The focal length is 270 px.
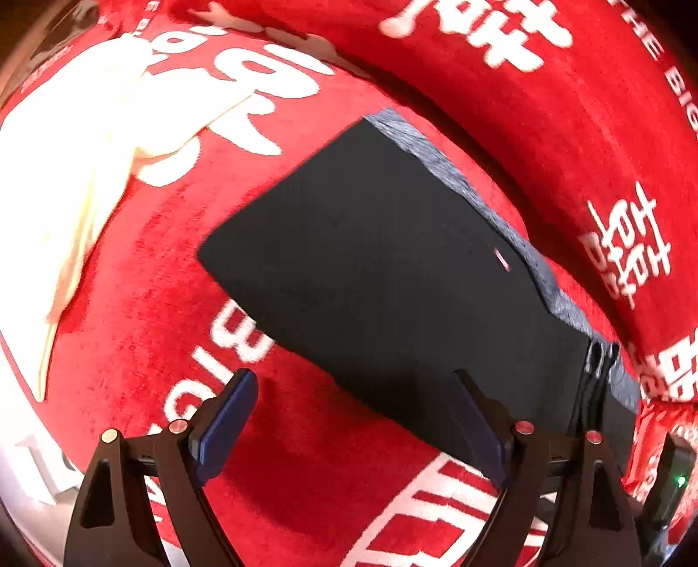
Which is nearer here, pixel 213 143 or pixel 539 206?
pixel 213 143

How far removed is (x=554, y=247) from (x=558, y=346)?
0.498ft

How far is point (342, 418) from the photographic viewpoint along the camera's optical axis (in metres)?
0.149

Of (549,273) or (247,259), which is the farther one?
(549,273)

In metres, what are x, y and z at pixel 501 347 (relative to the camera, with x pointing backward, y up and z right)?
(-0.187, -0.039, 0.120)

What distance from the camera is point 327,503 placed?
0.136 m

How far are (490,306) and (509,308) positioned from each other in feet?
0.081

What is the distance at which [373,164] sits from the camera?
0.170m

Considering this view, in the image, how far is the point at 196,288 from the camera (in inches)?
5.35

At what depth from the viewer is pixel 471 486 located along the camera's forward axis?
0.593ft

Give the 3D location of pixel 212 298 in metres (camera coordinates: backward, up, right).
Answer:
(-0.138, 0.000, -0.078)

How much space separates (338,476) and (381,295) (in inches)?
4.65

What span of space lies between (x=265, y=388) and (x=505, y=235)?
210mm

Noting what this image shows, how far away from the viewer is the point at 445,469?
0.559 feet

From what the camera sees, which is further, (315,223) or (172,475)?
(315,223)

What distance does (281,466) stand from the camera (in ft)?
0.434

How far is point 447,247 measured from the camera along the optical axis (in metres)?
0.180
